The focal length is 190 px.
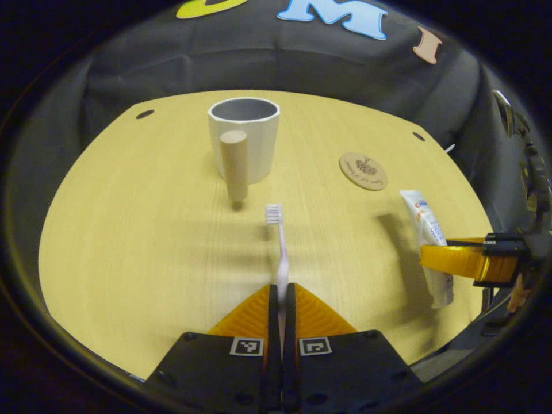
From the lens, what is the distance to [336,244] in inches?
7.77

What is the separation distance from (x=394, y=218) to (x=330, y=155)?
0.501 feet

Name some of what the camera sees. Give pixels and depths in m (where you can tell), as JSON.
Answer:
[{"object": "toothbrush", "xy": [283, 271], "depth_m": 0.140}, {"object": "cup", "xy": [245, 138]}]

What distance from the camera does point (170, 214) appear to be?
19.8 centimetres

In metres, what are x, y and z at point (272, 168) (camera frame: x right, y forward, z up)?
(-0.005, 0.253, 0.061)

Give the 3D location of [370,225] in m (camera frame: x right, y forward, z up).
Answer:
(0.122, 0.217, -0.026)

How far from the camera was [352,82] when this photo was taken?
448 mm

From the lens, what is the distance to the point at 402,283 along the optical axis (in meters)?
0.17

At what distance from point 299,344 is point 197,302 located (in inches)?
4.88

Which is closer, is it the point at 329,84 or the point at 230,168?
the point at 230,168

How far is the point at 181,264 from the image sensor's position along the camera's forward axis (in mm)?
164

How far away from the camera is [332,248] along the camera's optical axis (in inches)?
7.64

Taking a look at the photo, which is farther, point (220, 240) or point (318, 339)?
point (220, 240)

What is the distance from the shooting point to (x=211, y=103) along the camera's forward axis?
0.36 metres

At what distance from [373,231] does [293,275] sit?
0.12 meters

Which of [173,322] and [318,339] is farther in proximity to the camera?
[173,322]

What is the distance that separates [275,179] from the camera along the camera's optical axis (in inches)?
9.54

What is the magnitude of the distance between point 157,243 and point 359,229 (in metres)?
0.24
